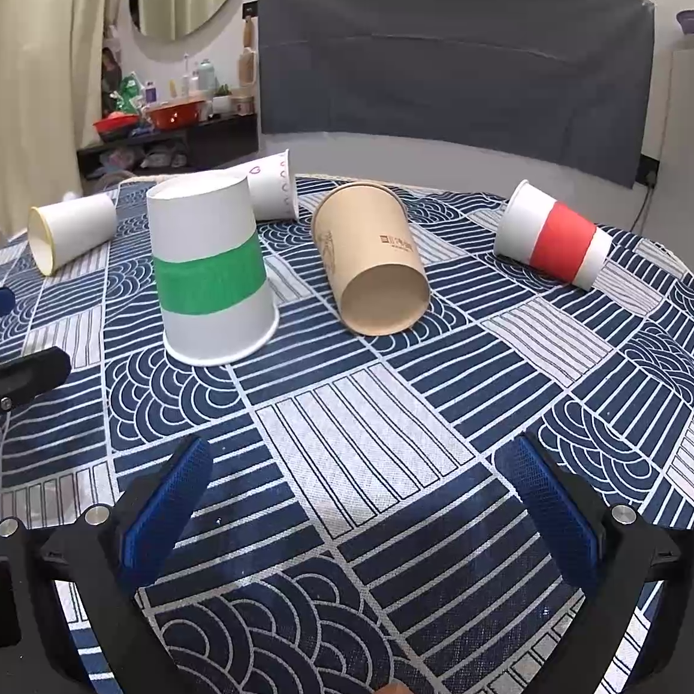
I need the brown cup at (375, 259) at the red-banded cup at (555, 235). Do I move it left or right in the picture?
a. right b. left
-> a
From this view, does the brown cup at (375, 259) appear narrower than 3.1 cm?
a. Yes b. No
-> b
